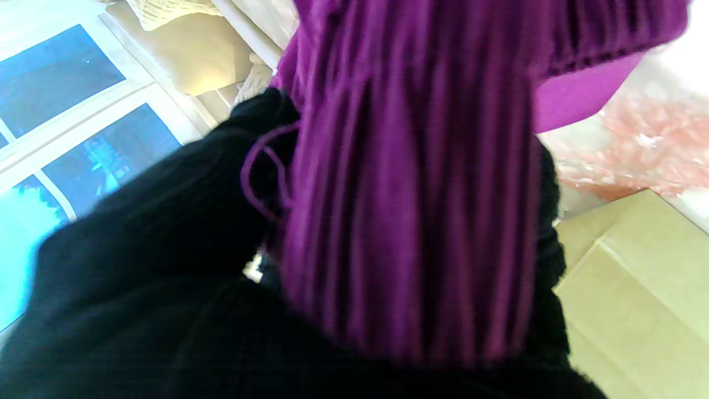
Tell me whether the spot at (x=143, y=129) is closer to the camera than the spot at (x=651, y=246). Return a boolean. false
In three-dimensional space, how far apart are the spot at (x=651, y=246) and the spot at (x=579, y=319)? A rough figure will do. 0.07 metres
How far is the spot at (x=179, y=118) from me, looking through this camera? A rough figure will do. 0.59 metres
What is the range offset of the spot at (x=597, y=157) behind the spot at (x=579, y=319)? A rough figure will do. 0.03 metres
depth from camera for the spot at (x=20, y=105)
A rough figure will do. 0.57 metres
